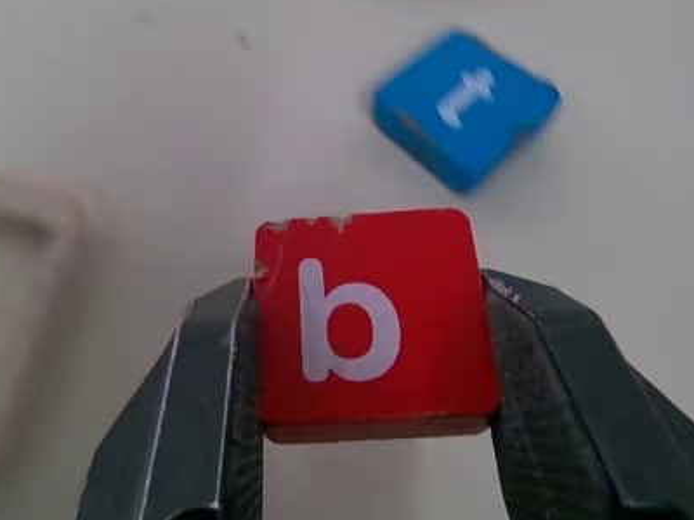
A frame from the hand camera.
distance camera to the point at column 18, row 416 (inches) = 4.7
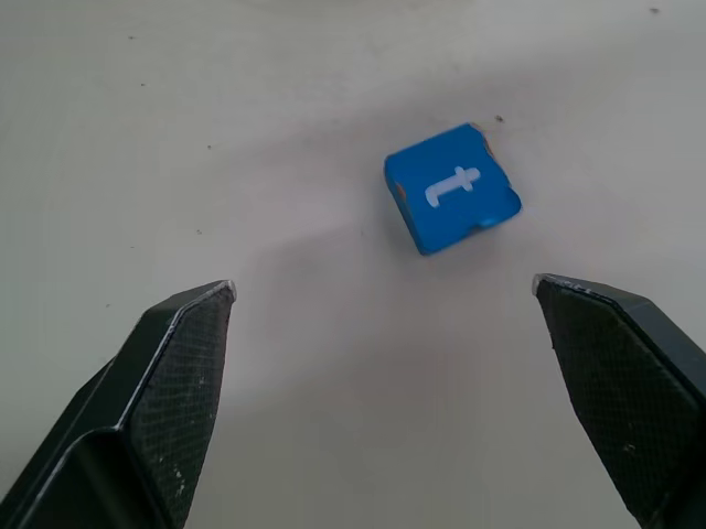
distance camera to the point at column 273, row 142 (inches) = 5.5
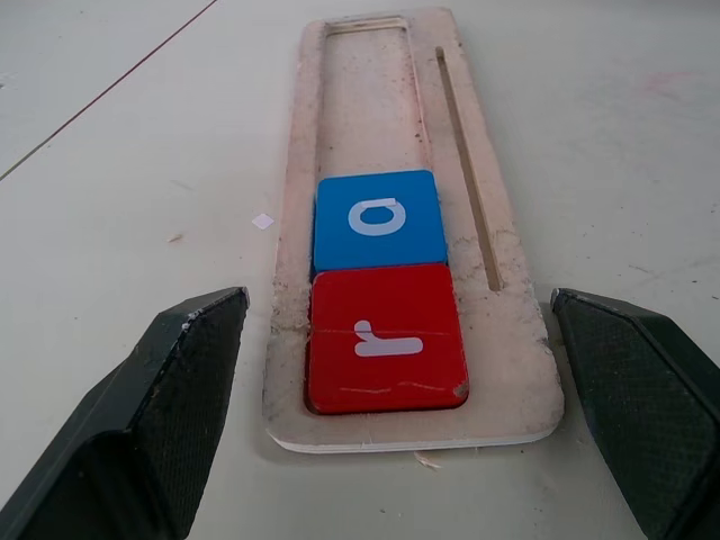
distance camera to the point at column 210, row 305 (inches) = 3.3
